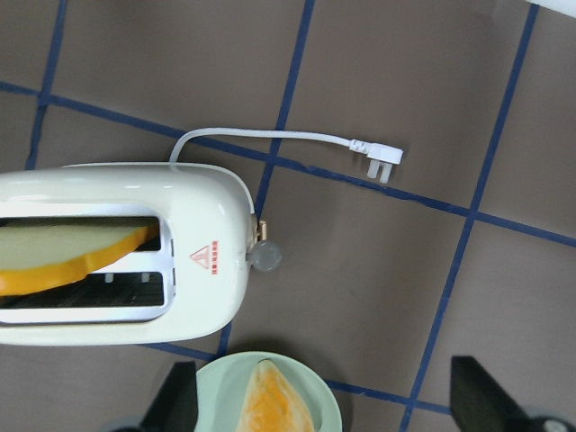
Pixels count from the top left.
Q1. I need to know which of the green plate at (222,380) and the red warning triangle is closer to the gripper fingertips.
A) the red warning triangle B) the green plate
A1. A)

